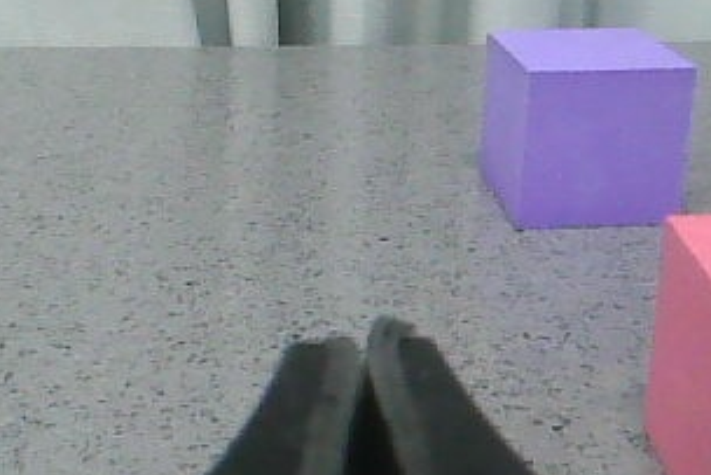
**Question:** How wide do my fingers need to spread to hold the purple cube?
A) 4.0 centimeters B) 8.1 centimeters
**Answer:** B

